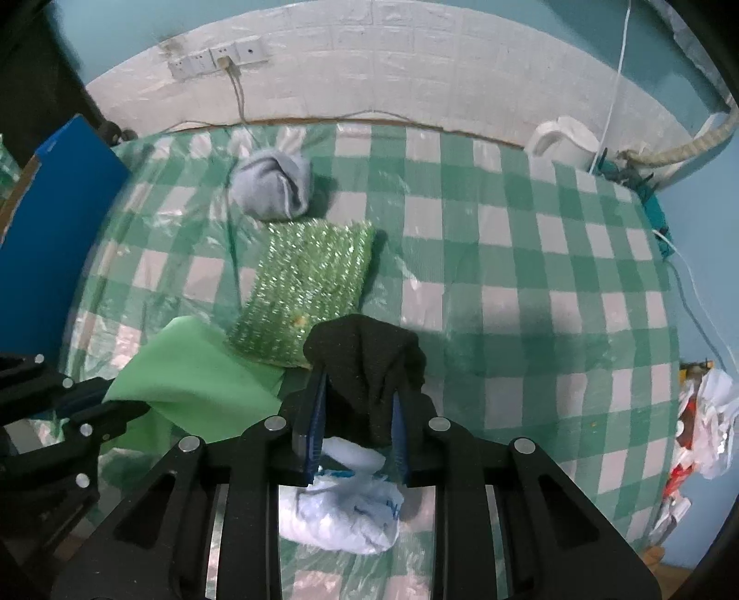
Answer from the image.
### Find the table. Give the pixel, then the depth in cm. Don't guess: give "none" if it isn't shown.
(508, 259), 19.6cm

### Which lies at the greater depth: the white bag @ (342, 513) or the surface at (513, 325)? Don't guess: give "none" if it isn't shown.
The surface at (513, 325) is the farther one.

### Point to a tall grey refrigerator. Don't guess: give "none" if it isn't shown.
none

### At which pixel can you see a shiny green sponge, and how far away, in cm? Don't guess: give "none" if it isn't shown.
(310, 286), 18.4cm

